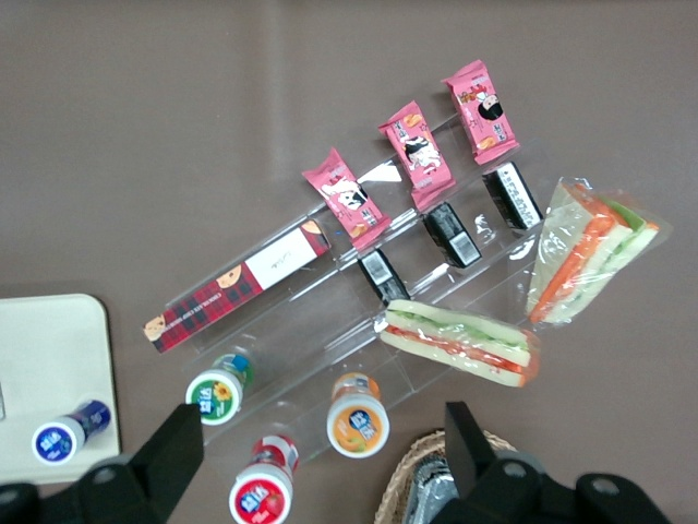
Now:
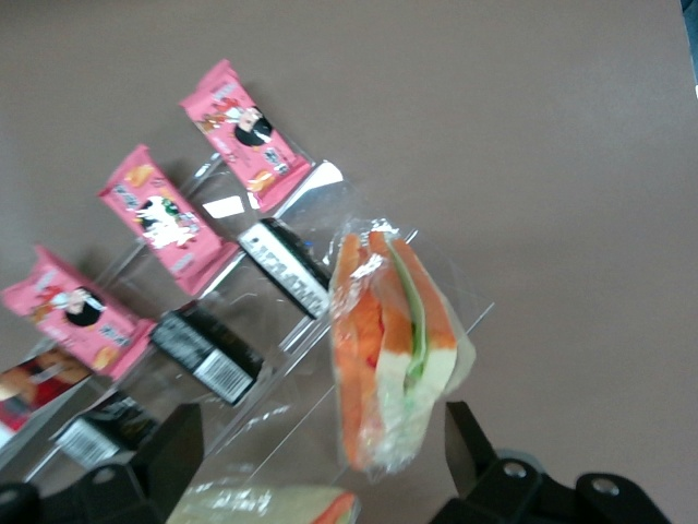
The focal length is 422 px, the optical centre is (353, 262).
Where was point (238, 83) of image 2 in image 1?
[489, 77]
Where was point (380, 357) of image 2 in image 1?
[613, 229]
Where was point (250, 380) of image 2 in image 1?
[478, 255]
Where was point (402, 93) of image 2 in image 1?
[578, 109]
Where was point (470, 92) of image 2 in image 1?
[624, 119]
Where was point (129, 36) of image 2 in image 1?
[406, 28]
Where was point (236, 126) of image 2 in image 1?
[480, 104]
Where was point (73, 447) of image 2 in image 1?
[369, 266]
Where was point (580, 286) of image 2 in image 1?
[667, 275]
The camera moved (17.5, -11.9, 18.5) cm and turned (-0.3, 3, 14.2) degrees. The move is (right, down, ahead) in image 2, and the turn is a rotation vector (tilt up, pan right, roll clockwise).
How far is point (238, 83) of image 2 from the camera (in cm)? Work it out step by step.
In image 1: (489, 77)
Lens distortion: small
With the camera's turn undone = (489, 77) rotated by (0.3, -3, -14.2) degrees = (417, 52)
Disparity in x = 417 − 238 = 179 px
Pixels from centre = 417 − 353 = 64 px
Depth = (focal length × move right − pixels from centre × move ahead) ÷ disparity = (422 × 17.5 − 64 × 18.5) ÷ 179 = (7385 − 1184) ÷ 179 = 6201 ÷ 179 = 34.6 cm
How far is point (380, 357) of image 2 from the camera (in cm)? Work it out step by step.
In image 1: (613, 229)
Lens distortion: small
With the camera's turn undone = (613, 229) rotated by (0.3, -3, -14.2) degrees = (568, 169)
Disparity in x = 568 − 380 = 188 px
Pixels from centre = 568 − 353 = 215 px
Depth = (focal length × move right − pixels from centre × move ahead) ÷ disparity = (422 × 17.5 − 215 × 18.5) ÷ 188 = (7385 − 3977.5) ÷ 188 = 3407.5 ÷ 188 = 18.1 cm
